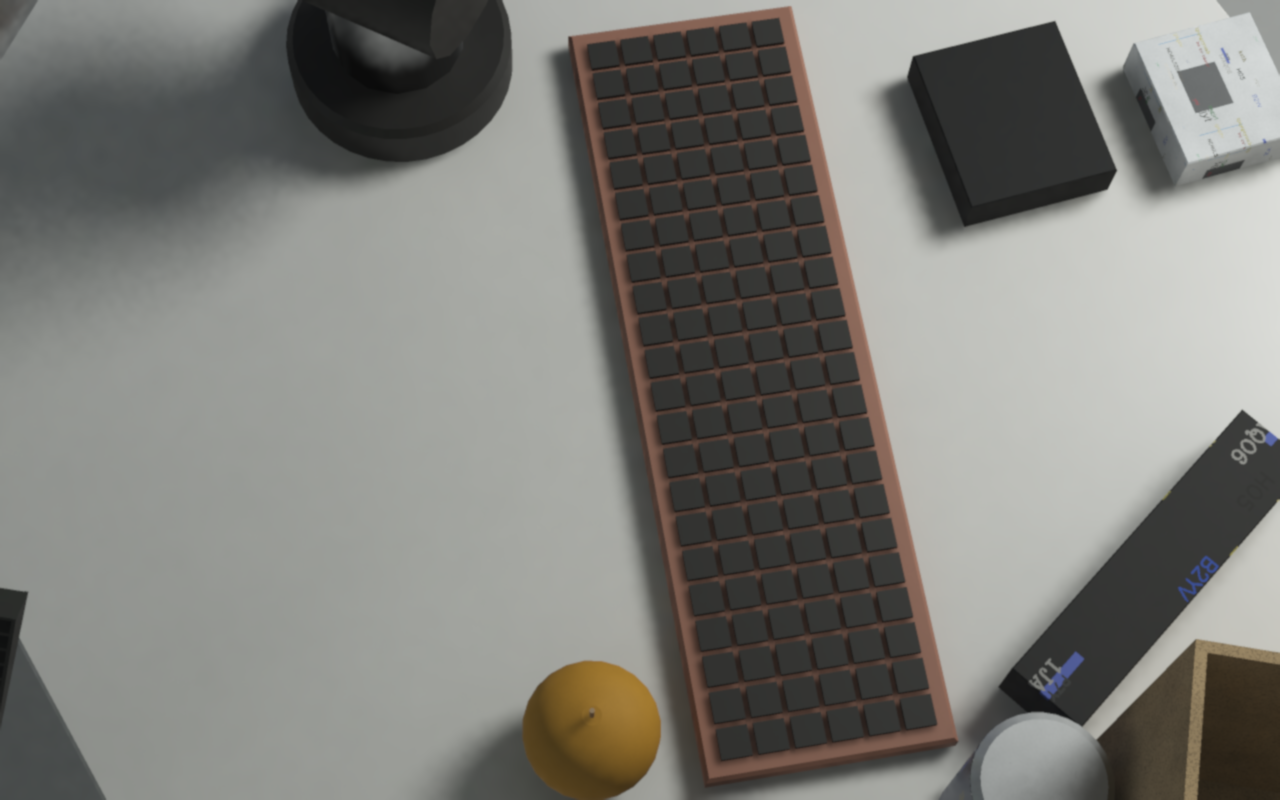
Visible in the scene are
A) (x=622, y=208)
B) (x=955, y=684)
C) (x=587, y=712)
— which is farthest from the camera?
(x=622, y=208)

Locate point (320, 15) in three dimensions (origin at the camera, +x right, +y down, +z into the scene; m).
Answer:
(-0.178, -0.215, 1.237)

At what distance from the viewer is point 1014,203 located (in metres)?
1.227

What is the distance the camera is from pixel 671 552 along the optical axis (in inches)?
45.31

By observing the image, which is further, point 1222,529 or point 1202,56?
point 1202,56

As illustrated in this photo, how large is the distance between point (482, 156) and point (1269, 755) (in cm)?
53.0

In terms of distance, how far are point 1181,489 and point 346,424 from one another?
440 mm

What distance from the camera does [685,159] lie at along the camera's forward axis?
4.038 ft

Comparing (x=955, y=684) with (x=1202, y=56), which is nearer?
(x=955, y=684)

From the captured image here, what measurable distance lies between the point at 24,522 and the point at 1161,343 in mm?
618

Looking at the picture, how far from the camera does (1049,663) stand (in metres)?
1.109

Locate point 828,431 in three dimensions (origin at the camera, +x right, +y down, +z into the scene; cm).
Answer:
(10.0, 1.7, 117.4)

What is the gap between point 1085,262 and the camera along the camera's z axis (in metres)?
1.233

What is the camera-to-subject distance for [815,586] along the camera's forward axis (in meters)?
1.143

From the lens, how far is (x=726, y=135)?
123.7 centimetres

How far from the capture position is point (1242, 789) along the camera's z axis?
112.5 centimetres

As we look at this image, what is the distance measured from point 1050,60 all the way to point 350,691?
523mm
